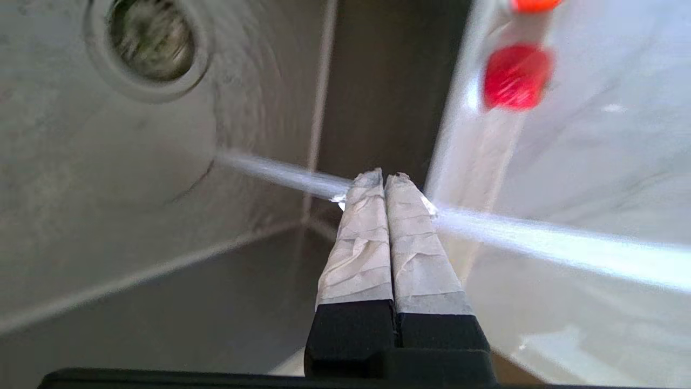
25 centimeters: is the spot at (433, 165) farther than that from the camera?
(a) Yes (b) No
a
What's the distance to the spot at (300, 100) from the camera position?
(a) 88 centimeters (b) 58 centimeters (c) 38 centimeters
b
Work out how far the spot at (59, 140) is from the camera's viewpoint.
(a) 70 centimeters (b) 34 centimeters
b
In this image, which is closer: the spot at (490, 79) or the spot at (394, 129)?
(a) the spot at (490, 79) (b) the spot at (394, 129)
a
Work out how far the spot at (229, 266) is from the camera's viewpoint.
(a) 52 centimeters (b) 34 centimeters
a
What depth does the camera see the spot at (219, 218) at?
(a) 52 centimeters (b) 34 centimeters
a
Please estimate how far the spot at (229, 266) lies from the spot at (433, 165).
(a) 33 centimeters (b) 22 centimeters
a
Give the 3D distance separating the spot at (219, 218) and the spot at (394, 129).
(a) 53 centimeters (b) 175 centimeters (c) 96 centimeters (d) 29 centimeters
d
